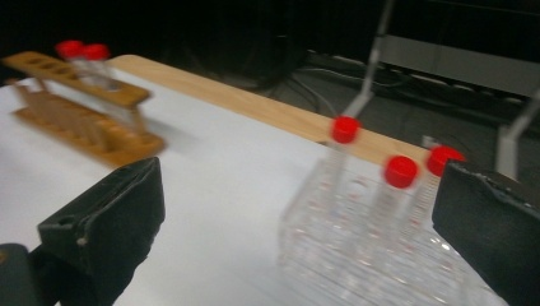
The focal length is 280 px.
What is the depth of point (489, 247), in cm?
7.0
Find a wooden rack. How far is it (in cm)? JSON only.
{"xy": [117, 142], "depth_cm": 35.9}
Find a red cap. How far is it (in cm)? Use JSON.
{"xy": [345, 125], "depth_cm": 20.1}
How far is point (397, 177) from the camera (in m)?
0.167
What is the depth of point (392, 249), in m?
0.214
